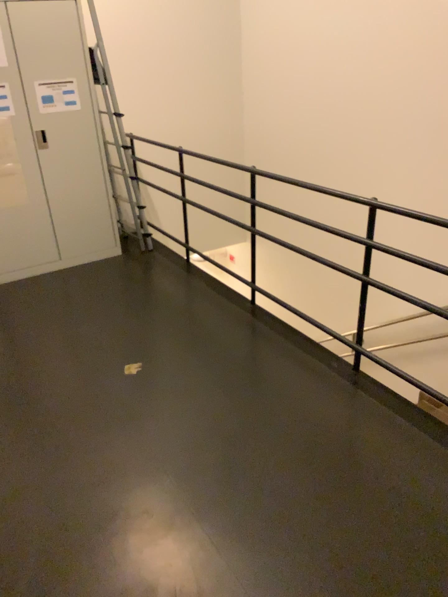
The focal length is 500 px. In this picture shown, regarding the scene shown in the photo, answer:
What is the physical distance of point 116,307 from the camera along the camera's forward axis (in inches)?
131

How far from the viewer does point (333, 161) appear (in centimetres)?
401

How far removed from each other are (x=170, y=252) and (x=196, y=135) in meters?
1.25

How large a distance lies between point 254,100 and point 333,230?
2.78 m

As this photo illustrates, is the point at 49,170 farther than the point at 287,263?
No

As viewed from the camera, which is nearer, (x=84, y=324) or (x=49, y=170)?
(x=84, y=324)

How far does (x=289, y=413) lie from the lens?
7.46 ft

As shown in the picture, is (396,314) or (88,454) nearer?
(88,454)

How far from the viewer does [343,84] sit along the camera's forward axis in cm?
371

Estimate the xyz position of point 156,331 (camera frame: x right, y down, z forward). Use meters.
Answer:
(-0.40, 0.24, 3.02)

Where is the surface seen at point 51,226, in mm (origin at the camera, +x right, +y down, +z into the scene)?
(-1318, -505, 3838)

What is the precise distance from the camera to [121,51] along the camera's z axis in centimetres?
414

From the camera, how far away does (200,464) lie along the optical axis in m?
2.01

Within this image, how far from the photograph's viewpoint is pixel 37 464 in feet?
6.75

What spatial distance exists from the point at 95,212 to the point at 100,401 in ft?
6.58

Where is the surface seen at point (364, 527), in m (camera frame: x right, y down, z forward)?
(0.48, 0.81, 1.71)

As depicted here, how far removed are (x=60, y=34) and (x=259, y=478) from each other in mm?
3160

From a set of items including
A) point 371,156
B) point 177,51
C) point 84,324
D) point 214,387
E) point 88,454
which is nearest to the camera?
point 88,454

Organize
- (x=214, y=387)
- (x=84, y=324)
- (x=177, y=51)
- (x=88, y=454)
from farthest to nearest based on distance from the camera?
(x=177, y=51) → (x=84, y=324) → (x=214, y=387) → (x=88, y=454)

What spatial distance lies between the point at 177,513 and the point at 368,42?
3.22m

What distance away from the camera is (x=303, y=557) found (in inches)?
63.9

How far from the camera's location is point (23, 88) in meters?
3.42

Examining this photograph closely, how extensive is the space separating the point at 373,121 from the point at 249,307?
1.65 m
